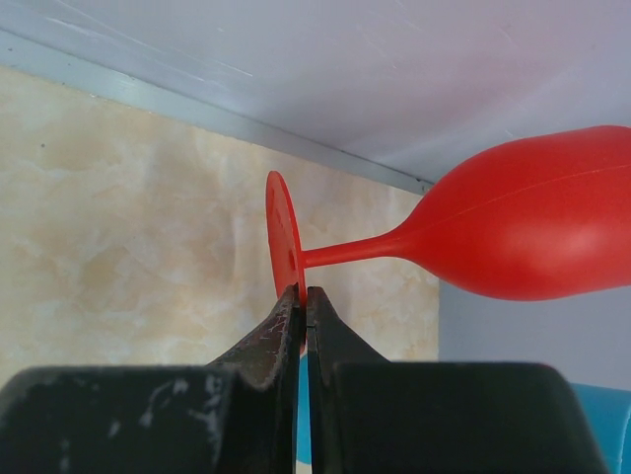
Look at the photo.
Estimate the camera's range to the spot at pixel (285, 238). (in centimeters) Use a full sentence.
In this image, the depth of the spot at pixel (285, 238) is roughly 16.5 cm.
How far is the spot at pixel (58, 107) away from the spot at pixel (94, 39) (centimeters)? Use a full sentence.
The distance of the spot at pixel (58, 107) from the spot at pixel (94, 39) is about 3.4 cm.
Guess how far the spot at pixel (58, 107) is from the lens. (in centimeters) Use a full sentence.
The distance from the camera to the spot at pixel (58, 107) is 16.6 cm.
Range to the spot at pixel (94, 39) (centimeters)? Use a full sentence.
Relative to the camera, the spot at pixel (94, 39) sits at a depth of 17.1 cm.
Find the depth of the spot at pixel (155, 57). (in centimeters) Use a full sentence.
The distance between the lens and the spot at pixel (155, 57) is 18.5 cm.
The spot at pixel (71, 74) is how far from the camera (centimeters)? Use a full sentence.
The photo places the spot at pixel (71, 74) at a depth of 17.1 cm.
